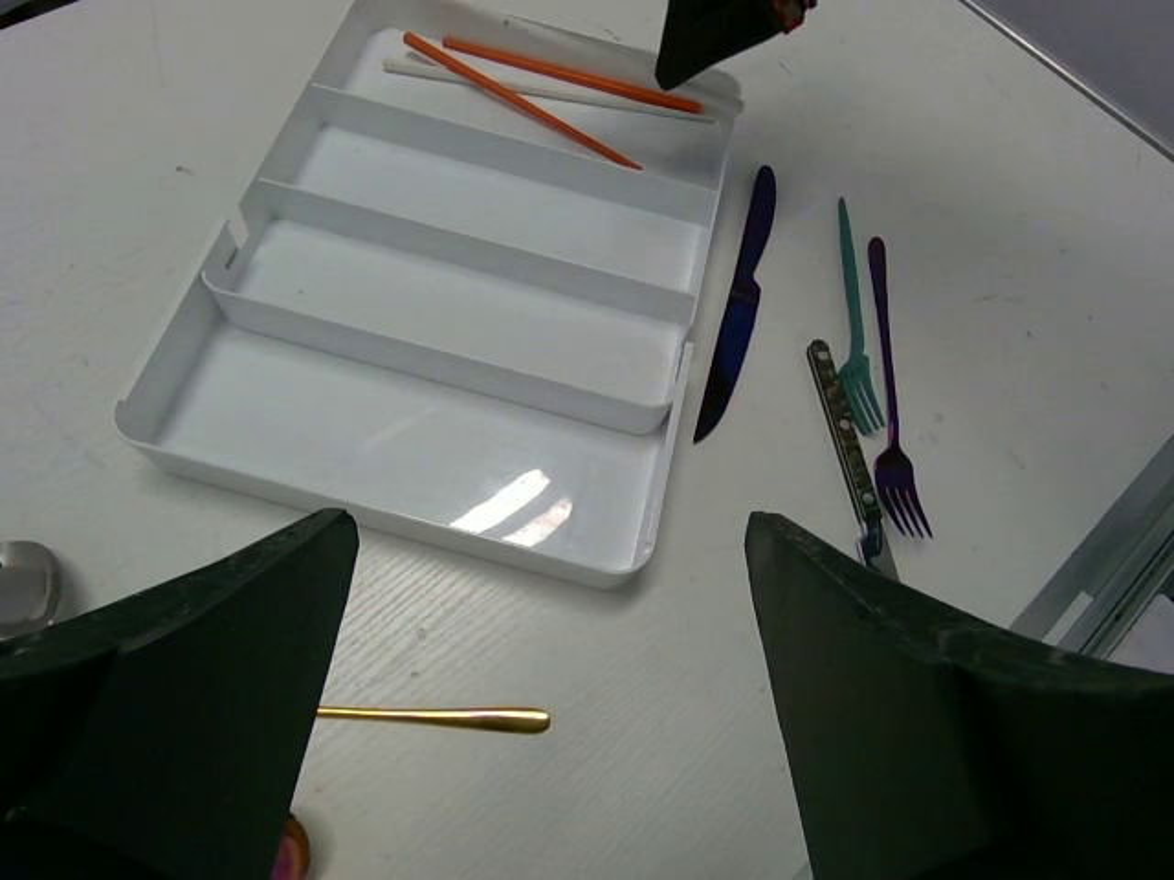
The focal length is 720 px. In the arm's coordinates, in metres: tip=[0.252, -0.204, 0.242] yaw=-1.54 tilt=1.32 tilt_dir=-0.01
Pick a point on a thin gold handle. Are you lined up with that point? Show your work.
Thin gold handle: pixel (474, 719)
Going straight down, the gripper lands at: (507, 674)
Offset right in the image: about -0.015 m
Offset up in the image: about -0.022 m
Image right, in the arm's axes = (cos(yaw), sin(yaw)) = (cos(-1.54), sin(-1.54)) = (0.031, -1.000)
Image up, in the arm's axes = (-sin(yaw), cos(yaw)) = (1.000, 0.031)
Move = offset right * image right + offset up * image up = -0.015 * (0.031, -1.000) + (-0.022) * (1.000, 0.031) = (-0.022, 0.014) m
Goal = tip + move = (0.252, -0.204) + (-0.022, 0.014) = (0.230, -0.190) m
Length of the move = sqrt((-0.022)^2 + 0.014^2) = 0.026 m
Lined up (within 0.02 m)? 0.026 >= 0.02, so no
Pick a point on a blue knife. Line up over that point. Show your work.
Blue knife: pixel (740, 316)
Going straight down, the gripper lands at: (507, 674)
Offset right in the image: about 0.136 m
Offset up in the image: about 0.216 m
Image right, in the arm's axes = (cos(yaw), sin(yaw)) = (cos(-1.54), sin(-1.54)) = (0.031, -1.000)
Image up, in the arm's axes = (-sin(yaw), cos(yaw)) = (1.000, 0.031)
Move = offset right * image right + offset up * image up = 0.136 * (0.031, -1.000) + 0.216 * (1.000, 0.031) = (0.220, -0.129) m
Goal = tip + move = (0.252, -0.204) + (0.220, -0.129) = (0.472, -0.333) m
Length of the move = sqrt(0.220^2 + (-0.129)^2) = 0.255 m
Lined up before moving (within 0.02 m)? 0.255 >= 0.02, so no
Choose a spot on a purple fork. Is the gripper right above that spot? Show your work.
Purple fork: pixel (894, 468)
Going straight down, the gripper lands at: (507, 674)
Offset right in the image: about 0.222 m
Offset up in the image: about 0.118 m
Image right, in the arm's axes = (cos(yaw), sin(yaw)) = (cos(-1.54), sin(-1.54)) = (0.031, -1.000)
Image up, in the arm's axes = (-sin(yaw), cos(yaw)) = (1.000, 0.031)
Move = offset right * image right + offset up * image up = 0.222 * (0.031, -1.000) + 0.118 * (1.000, 0.031) = (0.125, -0.218) m
Goal = tip + move = (0.252, -0.204) + (0.125, -0.218) = (0.377, -0.422) m
Length of the move = sqrt(0.125^2 + (-0.218)^2) = 0.251 m
Lined up (within 0.02 m)? 0.251 >= 0.02, so no
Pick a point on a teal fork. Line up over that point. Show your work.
Teal fork: pixel (853, 374)
Going straight down, the gripper lands at: (507, 674)
Offset right in the image: about 0.205 m
Offset up in the image: about 0.178 m
Image right, in the arm's axes = (cos(yaw), sin(yaw)) = (cos(-1.54), sin(-1.54)) = (0.031, -1.000)
Image up, in the arm's axes = (-sin(yaw), cos(yaw)) = (1.000, 0.031)
Move = offset right * image right + offset up * image up = 0.205 * (0.031, -1.000) + 0.178 * (1.000, 0.031) = (0.184, -0.199) m
Goal = tip + move = (0.252, -0.204) + (0.184, -0.199) = (0.436, -0.403) m
Length of the move = sqrt(0.184^2 + (-0.199)^2) = 0.271 m
Lined up before moving (within 0.02 m)? 0.271 >= 0.02, so no
